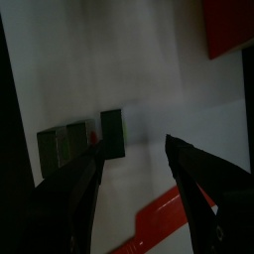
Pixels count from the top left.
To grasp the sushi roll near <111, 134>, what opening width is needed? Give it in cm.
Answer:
2.1
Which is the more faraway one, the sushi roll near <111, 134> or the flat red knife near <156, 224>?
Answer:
flat red knife
